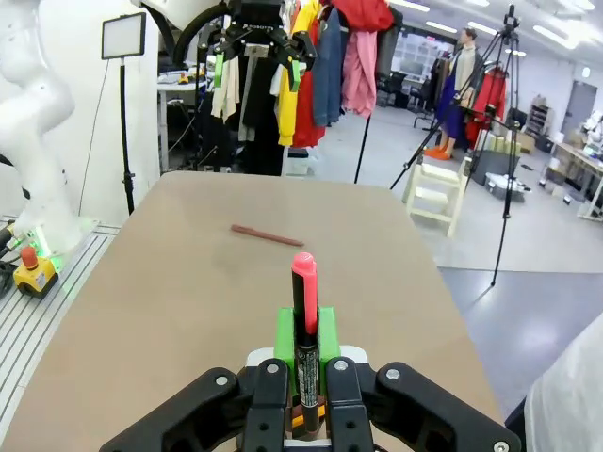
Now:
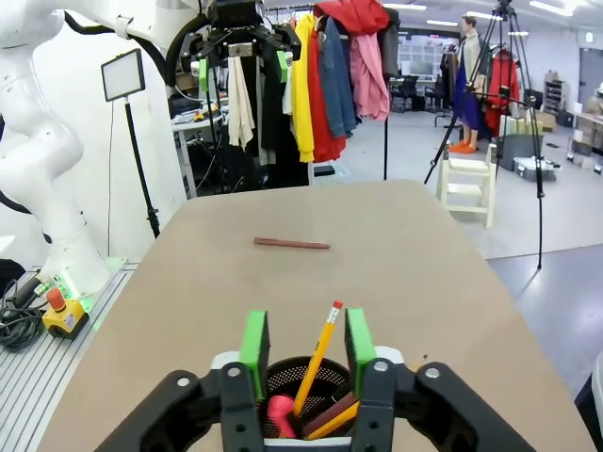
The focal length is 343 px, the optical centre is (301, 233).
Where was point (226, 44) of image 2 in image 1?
[244, 43]
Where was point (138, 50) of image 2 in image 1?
[144, 14]
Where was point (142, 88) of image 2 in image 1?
[141, 52]
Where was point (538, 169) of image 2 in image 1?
[509, 190]
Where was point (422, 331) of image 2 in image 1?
[379, 340]
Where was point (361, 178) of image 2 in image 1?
[333, 166]
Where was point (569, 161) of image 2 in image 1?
[540, 186]
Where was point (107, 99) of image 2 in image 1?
[103, 57]
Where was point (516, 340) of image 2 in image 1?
[461, 360]
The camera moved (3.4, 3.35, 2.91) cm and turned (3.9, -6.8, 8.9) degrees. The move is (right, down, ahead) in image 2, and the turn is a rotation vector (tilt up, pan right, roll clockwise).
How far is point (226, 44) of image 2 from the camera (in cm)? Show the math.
Same point in image 1: (244, 43)
Lens distortion: too large to triangulate
Estimated depth ~ 38.3 cm
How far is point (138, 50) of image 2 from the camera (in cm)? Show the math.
Same point in image 1: (144, 14)
Lens distortion: too large to triangulate
Estimated depth ~ 76.0 cm
